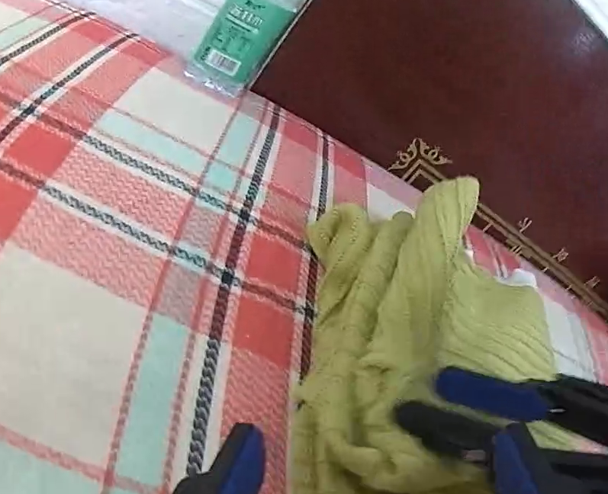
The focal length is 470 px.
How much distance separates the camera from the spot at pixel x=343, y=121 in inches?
The camera is 16.8 inches from the spot at pixel x=343, y=121.
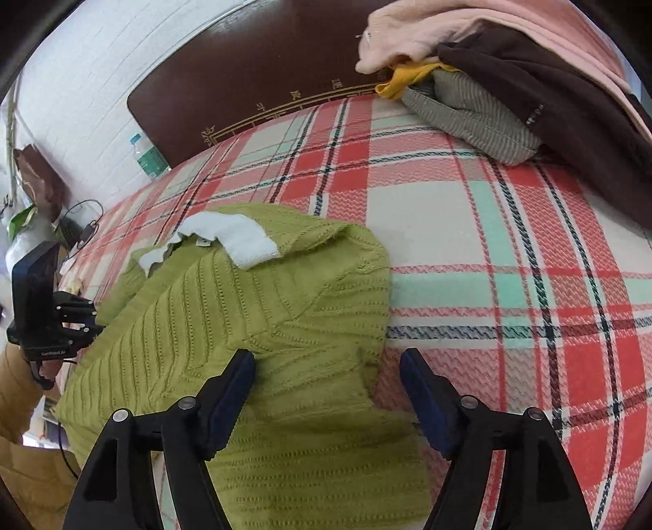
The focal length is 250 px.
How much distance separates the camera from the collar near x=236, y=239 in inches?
The camera is 6.1 inches from the collar near x=236, y=239.
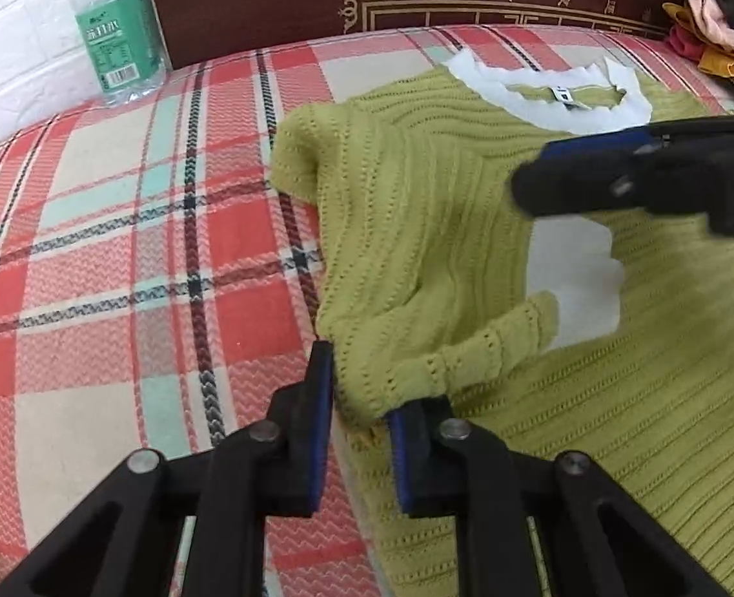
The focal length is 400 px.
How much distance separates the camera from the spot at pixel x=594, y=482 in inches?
The camera is 2.6 inches from the spot at pixel x=594, y=482.
